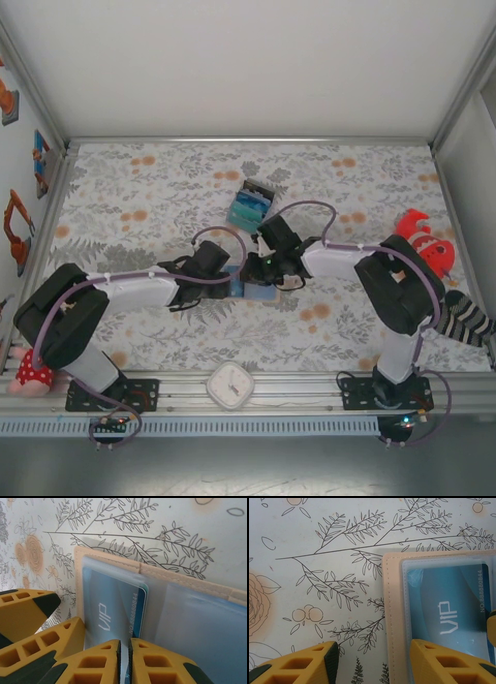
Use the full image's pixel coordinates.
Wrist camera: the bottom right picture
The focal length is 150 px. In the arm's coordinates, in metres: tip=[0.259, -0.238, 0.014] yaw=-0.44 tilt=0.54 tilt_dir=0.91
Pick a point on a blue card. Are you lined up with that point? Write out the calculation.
Blue card: pixel (449, 602)
Where the gripper would land: (372, 644)
Gap right in the image ≈ 0.050 m
Gap up in the image ≈ 0.028 m
Image right, in the arm's axes = (cos(yaw), sin(yaw)) = (cos(-0.44), sin(-0.44)) = (0.905, -0.426)
Image up, in the arm's axes = (-sin(yaw), cos(yaw)) = (0.426, 0.905)
Move = gap right * image right + gap up * image up = 0.050 * (0.905, -0.426) + 0.028 * (0.426, 0.905) = (0.057, 0.004) m
New position = tip + move = (0.259, -0.238) + (0.057, 0.004) = (0.316, -0.234) m
Distance to move = sqrt(0.057^2 + 0.004^2) = 0.057 m
Lined up (within 0.02 m)? 0.057 >= 0.02, so no
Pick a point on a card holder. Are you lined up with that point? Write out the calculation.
Card holder: pixel (392, 614)
Where the gripper would land: (372, 644)
Gap right in the image ≈ 0.013 m
Gap up in the image ≈ 0.020 m
Image right, in the arm's axes = (cos(yaw), sin(yaw)) = (cos(-0.44), sin(-0.44)) = (0.905, -0.426)
Image up, in the arm's axes = (-sin(yaw), cos(yaw)) = (0.426, 0.905)
Move = gap right * image right + gap up * image up = 0.013 * (0.905, -0.426) + 0.020 * (0.426, 0.905) = (0.020, 0.013) m
New position = tip + move = (0.259, -0.238) + (0.020, 0.013) = (0.279, -0.225) m
Distance to move = sqrt(0.020^2 + 0.013^2) = 0.024 m
Lined up (within 0.02 m)? 0.024 >= 0.02, so no
